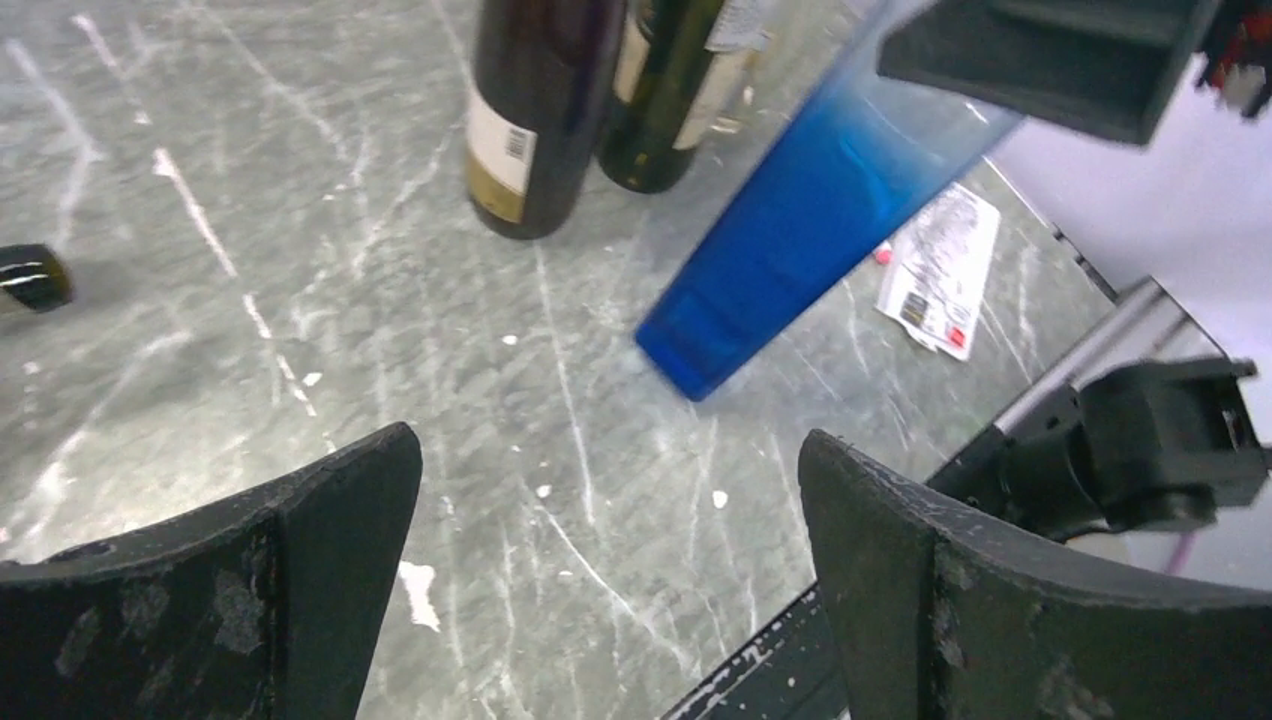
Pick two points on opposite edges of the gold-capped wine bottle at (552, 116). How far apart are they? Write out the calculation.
Actual size: about 6.9 cm
Edge pixels: (469, 103), (599, 124)
Size in pixels = sqrt((599 - 469)^2 + (124 - 103)^2) = 132 px
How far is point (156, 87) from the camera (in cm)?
39.8
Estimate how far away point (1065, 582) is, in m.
0.07
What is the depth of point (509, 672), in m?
0.32
